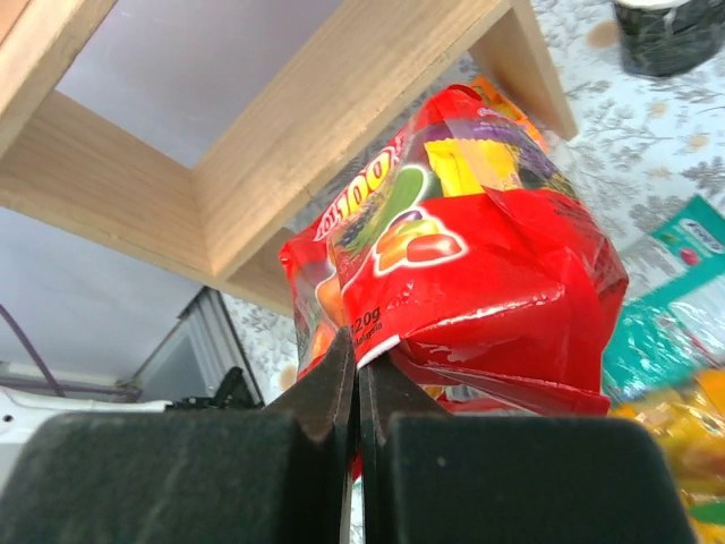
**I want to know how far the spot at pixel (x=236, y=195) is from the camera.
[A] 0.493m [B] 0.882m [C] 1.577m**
A

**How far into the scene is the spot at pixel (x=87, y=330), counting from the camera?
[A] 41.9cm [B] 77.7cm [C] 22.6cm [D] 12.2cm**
B

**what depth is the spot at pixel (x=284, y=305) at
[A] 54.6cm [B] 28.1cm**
A

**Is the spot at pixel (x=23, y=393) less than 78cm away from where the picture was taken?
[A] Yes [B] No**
A

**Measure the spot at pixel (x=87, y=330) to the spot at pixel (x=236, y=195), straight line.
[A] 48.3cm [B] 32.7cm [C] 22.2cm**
A

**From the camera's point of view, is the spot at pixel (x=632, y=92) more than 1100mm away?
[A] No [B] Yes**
A

